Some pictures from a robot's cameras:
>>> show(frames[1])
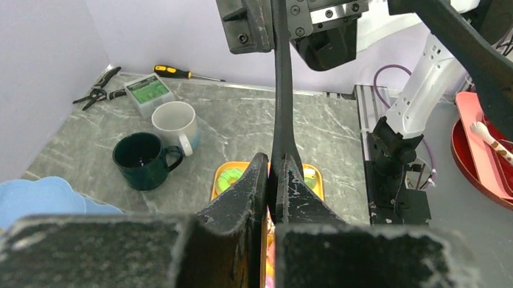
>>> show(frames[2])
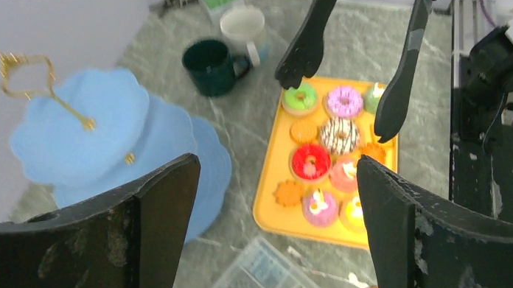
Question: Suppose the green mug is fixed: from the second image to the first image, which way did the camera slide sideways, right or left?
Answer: Right.

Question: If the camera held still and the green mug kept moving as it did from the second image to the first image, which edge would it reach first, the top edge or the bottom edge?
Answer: The bottom edge.

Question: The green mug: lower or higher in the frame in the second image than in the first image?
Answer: Higher.

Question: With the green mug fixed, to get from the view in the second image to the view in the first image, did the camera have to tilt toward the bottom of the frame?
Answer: No.

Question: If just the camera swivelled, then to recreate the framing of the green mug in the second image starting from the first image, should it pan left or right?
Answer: Left.

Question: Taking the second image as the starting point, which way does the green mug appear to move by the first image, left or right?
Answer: Left.

